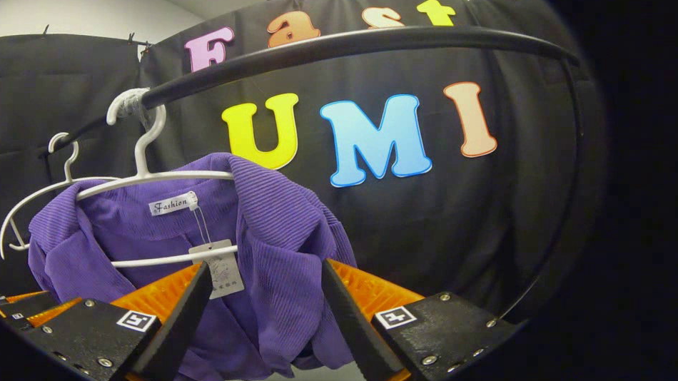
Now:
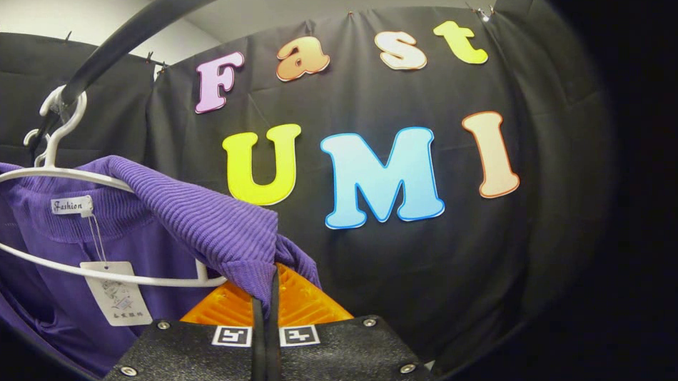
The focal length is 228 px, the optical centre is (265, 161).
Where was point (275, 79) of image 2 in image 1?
[267, 52]
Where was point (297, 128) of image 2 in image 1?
[294, 97]
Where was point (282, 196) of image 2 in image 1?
[286, 160]
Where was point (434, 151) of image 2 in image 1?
[420, 116]
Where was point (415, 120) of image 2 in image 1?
[402, 88]
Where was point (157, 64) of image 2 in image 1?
[140, 44]
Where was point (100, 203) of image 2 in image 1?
[204, 195]
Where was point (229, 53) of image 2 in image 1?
[217, 28]
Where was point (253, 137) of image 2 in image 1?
[252, 107]
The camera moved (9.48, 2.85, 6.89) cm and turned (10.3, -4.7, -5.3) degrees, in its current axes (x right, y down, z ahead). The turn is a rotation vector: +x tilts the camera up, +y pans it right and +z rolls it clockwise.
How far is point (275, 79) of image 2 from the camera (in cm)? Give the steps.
Same point in image 1: (267, 52)
Lens distortion: too large to triangulate
Depth ≈ 100.2 cm
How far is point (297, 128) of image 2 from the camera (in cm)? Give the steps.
Same point in image 1: (294, 97)
Lens distortion: too large to triangulate
Depth ≈ 87.1 cm
